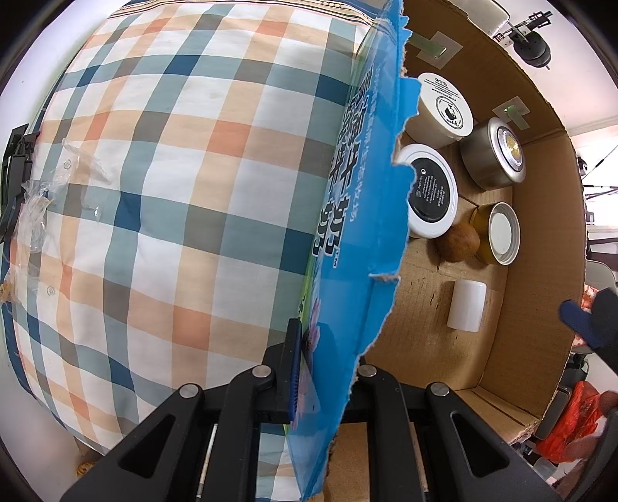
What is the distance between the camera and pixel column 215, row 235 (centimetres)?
Roughly 16.0 cm.
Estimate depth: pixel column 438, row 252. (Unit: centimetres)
Roughly 19.5 cm.
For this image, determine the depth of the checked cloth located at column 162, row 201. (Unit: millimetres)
Roughly 150 mm.
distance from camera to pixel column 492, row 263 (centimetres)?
Roughly 19.3 cm.
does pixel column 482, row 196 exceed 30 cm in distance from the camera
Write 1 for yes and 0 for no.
0
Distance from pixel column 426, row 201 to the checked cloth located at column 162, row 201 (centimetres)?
Roughly 20.0 cm.
